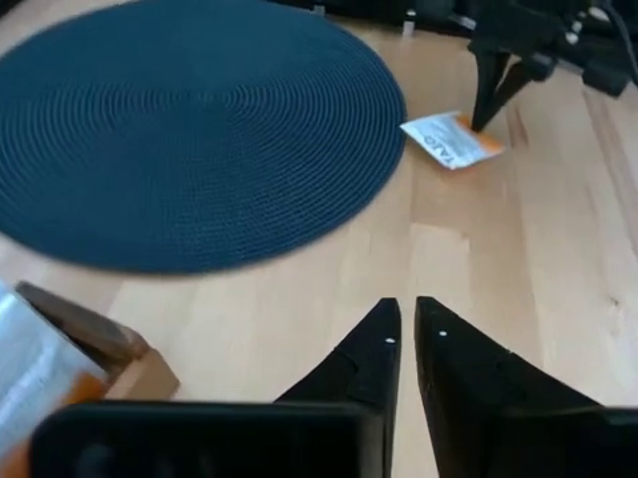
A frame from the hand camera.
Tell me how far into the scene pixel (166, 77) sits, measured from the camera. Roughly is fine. 42 centimetres
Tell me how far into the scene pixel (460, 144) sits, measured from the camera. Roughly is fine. 39 centimetres
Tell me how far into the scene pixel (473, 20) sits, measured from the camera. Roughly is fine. 36 centimetres
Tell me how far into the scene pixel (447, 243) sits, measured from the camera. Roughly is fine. 32 centimetres
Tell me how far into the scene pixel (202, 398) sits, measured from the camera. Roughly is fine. 25 centimetres
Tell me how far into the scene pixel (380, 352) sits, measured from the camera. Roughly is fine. 7 centimetres
